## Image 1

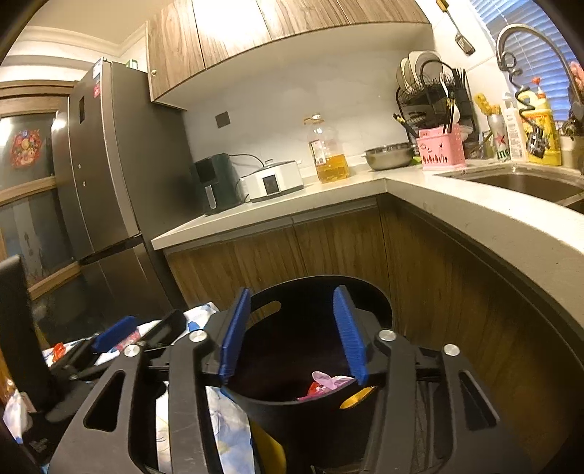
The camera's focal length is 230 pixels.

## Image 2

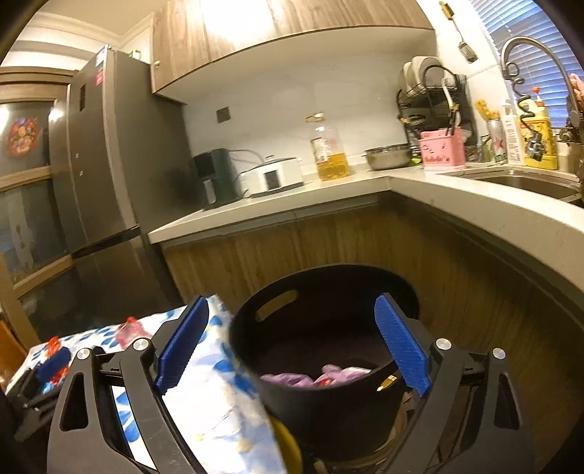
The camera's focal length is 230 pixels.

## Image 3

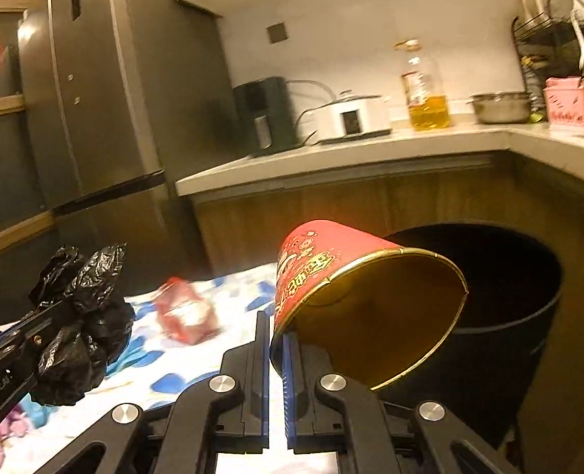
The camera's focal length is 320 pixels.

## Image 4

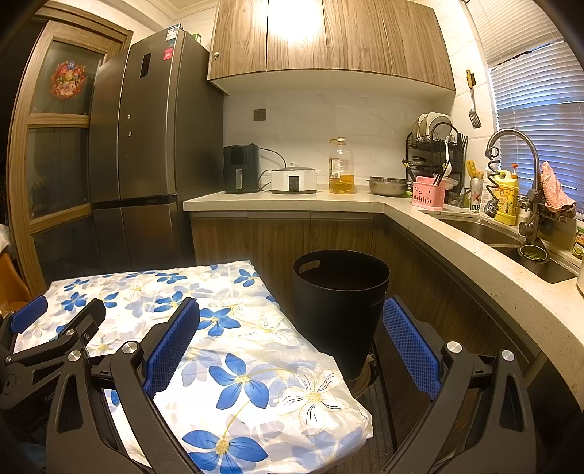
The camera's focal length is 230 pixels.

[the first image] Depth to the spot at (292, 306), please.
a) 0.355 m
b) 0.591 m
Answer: a
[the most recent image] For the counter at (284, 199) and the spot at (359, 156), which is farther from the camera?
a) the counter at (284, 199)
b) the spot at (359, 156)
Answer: b
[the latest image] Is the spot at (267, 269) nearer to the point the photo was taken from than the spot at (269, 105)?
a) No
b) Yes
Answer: b
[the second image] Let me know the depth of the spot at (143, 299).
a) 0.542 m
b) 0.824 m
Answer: b
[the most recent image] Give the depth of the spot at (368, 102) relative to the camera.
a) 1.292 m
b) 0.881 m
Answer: a
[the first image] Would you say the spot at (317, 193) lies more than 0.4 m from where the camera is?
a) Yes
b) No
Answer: a
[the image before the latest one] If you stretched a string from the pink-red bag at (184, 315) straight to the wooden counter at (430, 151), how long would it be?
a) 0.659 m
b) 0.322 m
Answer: a
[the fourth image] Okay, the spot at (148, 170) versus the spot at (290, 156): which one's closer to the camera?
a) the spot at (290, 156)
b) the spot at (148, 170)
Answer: b
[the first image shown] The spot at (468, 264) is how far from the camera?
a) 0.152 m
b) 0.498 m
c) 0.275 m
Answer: c
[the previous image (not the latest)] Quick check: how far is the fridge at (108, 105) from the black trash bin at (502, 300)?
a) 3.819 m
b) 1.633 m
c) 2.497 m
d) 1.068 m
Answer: d
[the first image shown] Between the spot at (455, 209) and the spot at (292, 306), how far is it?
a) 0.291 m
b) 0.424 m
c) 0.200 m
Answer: a
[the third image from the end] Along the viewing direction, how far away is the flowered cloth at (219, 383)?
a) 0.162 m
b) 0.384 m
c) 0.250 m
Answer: c
